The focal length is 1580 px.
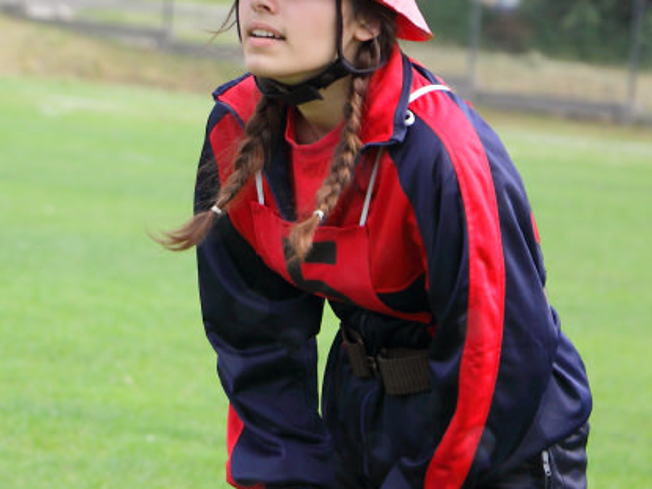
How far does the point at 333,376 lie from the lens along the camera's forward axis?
3.42 metres

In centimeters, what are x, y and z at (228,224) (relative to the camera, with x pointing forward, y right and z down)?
(328, -20, -4)

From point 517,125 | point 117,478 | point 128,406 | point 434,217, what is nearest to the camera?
point 434,217

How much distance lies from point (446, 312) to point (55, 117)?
67.4 ft

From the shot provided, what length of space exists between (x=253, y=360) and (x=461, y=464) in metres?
0.55

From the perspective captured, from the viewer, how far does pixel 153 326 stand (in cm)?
964

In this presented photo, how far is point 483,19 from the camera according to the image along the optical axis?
37301 millimetres

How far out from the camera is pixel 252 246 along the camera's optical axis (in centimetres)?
332

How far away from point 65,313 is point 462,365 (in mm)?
6967

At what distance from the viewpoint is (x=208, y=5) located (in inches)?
1587

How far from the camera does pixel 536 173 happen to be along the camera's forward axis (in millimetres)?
21936

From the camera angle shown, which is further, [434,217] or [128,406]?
[128,406]

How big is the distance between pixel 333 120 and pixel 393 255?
0.32 meters

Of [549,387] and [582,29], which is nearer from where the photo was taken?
[549,387]

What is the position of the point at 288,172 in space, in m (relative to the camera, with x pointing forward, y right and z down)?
(3.24, -0.08, -0.15)

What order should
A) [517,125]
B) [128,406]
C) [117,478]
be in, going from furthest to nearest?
1. [517,125]
2. [128,406]
3. [117,478]

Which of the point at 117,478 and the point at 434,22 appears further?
the point at 434,22

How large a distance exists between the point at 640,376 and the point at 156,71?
2439 centimetres

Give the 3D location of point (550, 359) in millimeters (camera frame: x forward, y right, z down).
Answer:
(3040, 428, 219)

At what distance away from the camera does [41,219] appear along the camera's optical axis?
44.0 ft

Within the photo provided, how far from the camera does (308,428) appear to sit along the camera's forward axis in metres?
3.31

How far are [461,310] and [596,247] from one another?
40.5 ft

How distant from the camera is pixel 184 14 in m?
38.4
